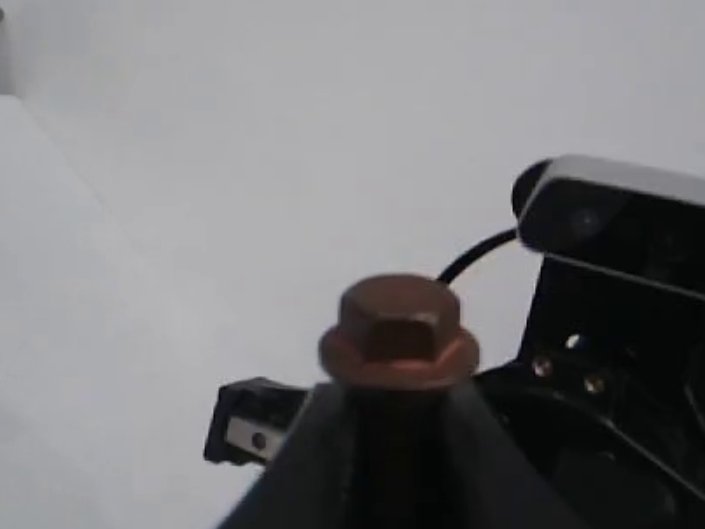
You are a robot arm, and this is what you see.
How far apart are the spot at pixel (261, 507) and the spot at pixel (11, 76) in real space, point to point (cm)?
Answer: 81.3 cm
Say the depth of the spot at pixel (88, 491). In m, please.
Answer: 0.490 m
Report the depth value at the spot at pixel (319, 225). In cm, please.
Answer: 72.7 cm
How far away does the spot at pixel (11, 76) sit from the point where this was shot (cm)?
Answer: 81.1 cm
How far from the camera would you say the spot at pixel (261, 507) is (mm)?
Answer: 86 mm
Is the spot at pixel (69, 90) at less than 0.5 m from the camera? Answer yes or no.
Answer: No
